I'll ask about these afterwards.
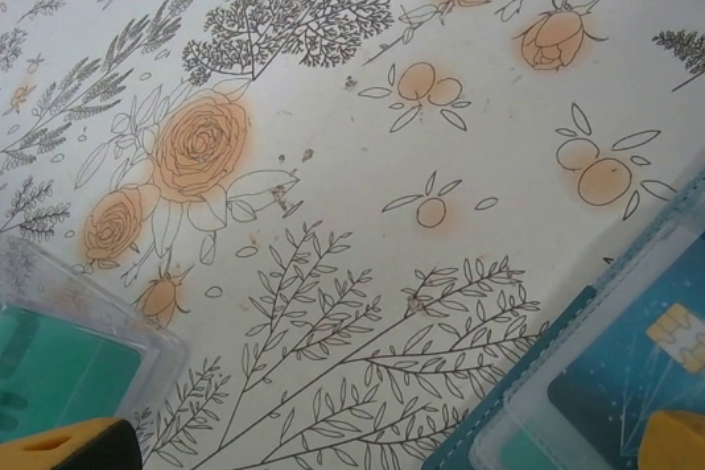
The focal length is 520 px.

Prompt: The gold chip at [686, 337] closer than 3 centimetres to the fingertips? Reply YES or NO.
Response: NO

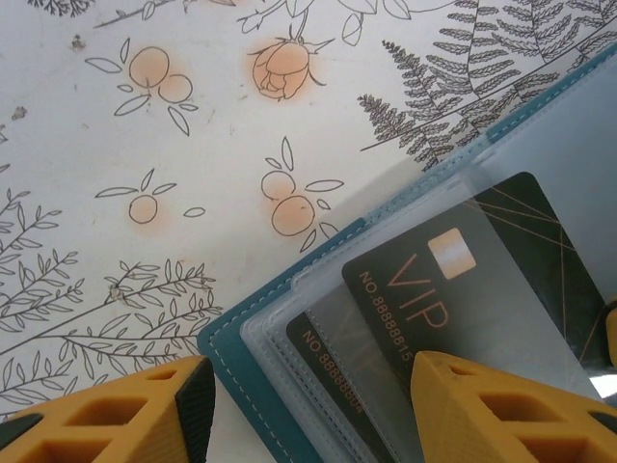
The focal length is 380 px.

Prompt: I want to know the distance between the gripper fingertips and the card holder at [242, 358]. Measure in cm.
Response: Something like 2.1 centimetres.

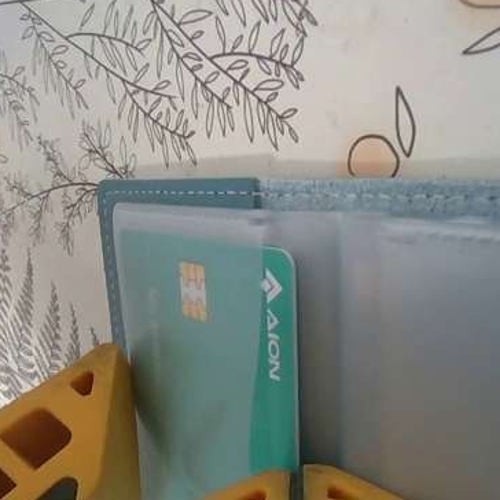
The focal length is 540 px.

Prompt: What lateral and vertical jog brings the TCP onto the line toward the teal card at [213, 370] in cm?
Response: Adjust 1.6 centimetres to the left and 1.3 centimetres up.

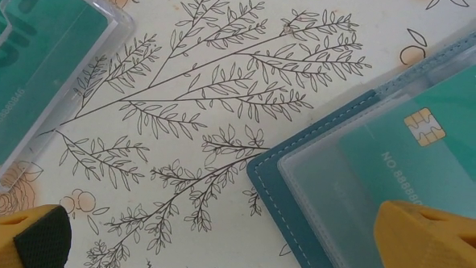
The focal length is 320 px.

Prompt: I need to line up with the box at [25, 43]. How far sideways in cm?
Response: 8.1 centimetres to the left, more or less.

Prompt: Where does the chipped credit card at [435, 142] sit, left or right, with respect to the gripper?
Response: My answer: right.

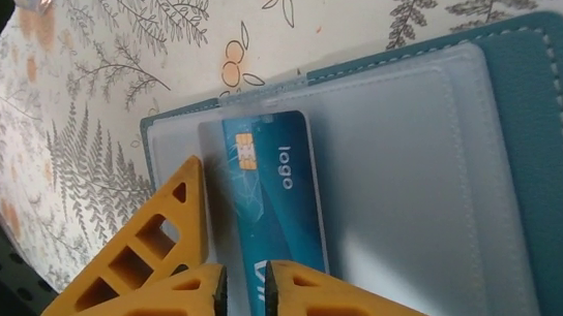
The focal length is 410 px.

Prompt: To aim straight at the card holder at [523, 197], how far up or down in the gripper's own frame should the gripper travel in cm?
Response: 2.6 centimetres up in the wrist view.

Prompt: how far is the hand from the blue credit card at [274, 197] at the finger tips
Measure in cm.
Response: That's about 2.4 centimetres.

